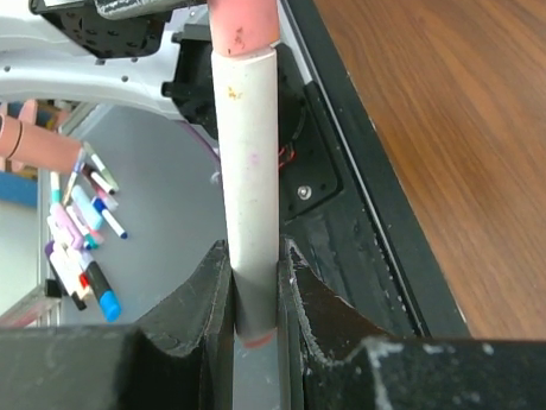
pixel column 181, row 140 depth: 24.0 inches
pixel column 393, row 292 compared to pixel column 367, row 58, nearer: pixel column 393, row 292
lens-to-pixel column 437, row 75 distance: 15.6 inches
